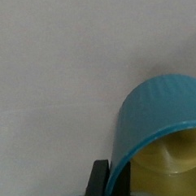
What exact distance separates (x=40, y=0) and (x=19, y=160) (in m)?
0.120

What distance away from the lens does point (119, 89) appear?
0.736 feet

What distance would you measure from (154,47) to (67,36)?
0.060 m

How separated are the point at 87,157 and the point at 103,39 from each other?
0.291 ft

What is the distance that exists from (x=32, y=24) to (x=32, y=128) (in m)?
0.076

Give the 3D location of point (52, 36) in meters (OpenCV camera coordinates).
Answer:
(-0.031, -0.043, 0.220)

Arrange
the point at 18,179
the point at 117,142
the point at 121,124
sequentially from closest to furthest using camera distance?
the point at 117,142 → the point at 121,124 → the point at 18,179

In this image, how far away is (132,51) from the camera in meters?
0.216

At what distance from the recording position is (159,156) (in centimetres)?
21.4

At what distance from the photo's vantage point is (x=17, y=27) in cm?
22.1

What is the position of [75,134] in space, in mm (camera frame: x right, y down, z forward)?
(-16, 26, 238)

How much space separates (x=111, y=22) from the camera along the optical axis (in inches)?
8.33

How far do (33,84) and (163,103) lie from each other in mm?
112

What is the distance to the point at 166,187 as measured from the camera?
0.669 ft

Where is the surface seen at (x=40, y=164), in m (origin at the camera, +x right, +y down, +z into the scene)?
(-0.043, 0.049, 0.249)

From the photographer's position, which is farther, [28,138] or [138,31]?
[28,138]

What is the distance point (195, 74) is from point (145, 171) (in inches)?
2.90

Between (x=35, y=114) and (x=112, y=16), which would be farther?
(x=35, y=114)

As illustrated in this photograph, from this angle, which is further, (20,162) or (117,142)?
(20,162)

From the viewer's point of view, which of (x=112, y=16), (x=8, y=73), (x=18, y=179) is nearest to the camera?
(x=112, y=16)

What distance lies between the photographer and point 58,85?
0.753 ft

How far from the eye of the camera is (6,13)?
219mm

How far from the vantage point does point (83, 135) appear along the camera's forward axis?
0.237 m
